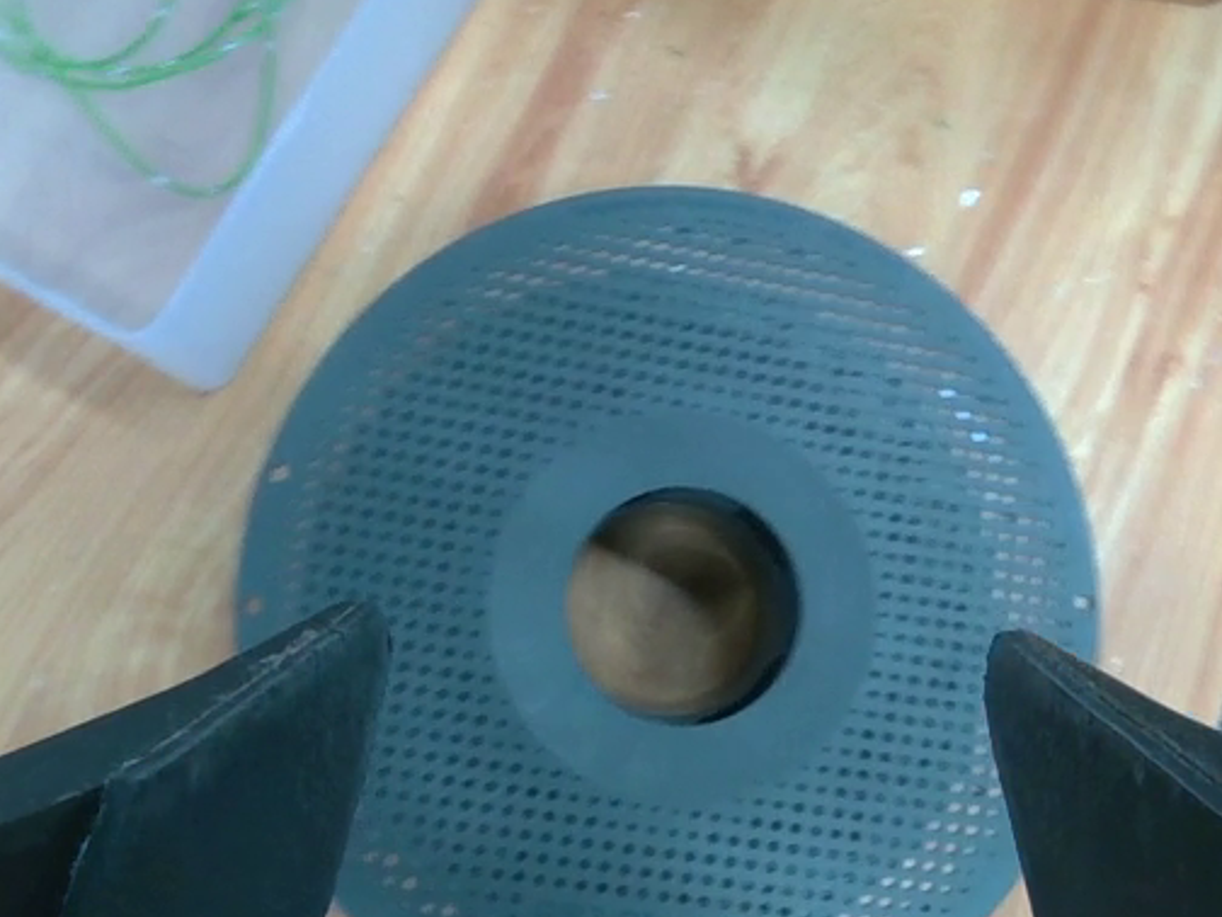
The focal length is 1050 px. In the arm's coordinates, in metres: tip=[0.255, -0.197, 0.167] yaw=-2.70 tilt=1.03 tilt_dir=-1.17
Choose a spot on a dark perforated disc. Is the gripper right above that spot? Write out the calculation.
Dark perforated disc: at (658, 886)
Going straight down, the gripper lands at: (648, 655)
Error right in the image ≈ 0.002 m
Error up in the image ≈ -0.052 m
Image right, in the arm's axes = (cos(yaw), sin(yaw)) = (cos(-2.70), sin(-2.70)) = (-0.904, -0.427)
Image up, in the arm's axes = (-sin(yaw), cos(yaw)) = (0.427, -0.904)
Move = error right * image right + error up * image up = 0.002 * (-0.904, -0.427) + (-0.052) * (0.427, -0.904) = (-0.024, 0.046) m
New position = tip + move = (0.255, -0.197) + (-0.024, 0.046) = (0.231, -0.151) m
Distance to move = sqrt((-0.024)^2 + 0.046^2) = 0.052 m
Lined up (within 0.02 m)? 0.052 >= 0.02, so no
